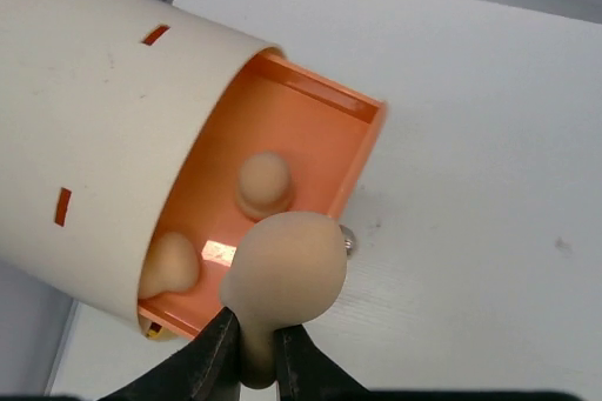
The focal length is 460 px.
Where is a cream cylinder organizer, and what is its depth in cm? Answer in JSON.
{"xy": [48, 127], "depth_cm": 24.9}
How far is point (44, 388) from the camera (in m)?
0.50
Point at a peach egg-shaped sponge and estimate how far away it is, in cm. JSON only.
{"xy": [285, 271], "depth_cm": 11.2}
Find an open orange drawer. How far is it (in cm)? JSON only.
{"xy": [300, 119], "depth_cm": 31.0}
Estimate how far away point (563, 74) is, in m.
0.49
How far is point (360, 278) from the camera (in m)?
0.48
